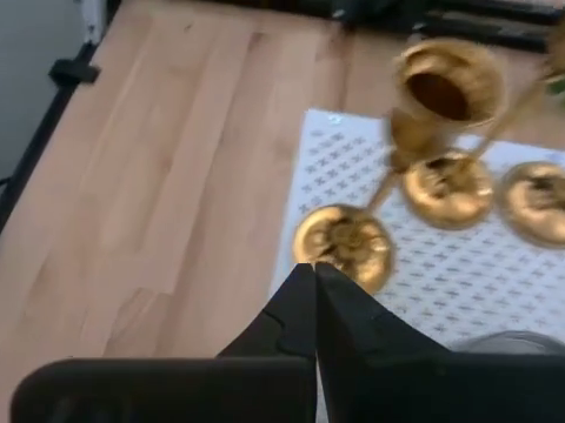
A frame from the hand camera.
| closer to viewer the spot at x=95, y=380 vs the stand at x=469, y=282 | The spot at x=95, y=380 |
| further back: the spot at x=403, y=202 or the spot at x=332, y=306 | The spot at x=403, y=202 |
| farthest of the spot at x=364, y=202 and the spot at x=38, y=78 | The spot at x=38, y=78 |
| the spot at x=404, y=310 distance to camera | 9.5 inches |
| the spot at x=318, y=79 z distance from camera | 19.3 inches |
